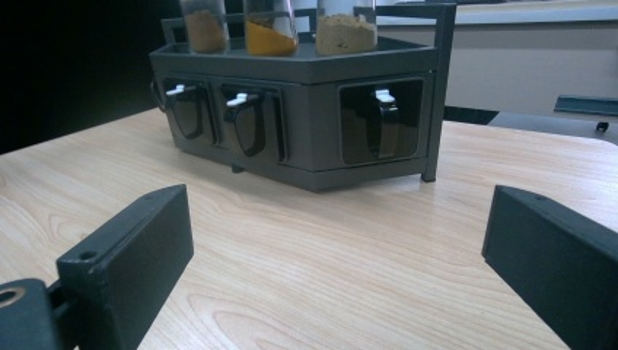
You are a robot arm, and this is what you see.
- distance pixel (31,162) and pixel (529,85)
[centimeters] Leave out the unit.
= 178.1
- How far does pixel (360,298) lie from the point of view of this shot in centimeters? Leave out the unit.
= 22.6
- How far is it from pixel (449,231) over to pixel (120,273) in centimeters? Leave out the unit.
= 28.0
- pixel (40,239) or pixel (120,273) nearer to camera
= pixel (120,273)
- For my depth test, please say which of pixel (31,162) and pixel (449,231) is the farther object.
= pixel (31,162)
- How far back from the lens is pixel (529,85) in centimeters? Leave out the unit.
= 144.5
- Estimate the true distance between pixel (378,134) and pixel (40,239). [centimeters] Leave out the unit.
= 35.4
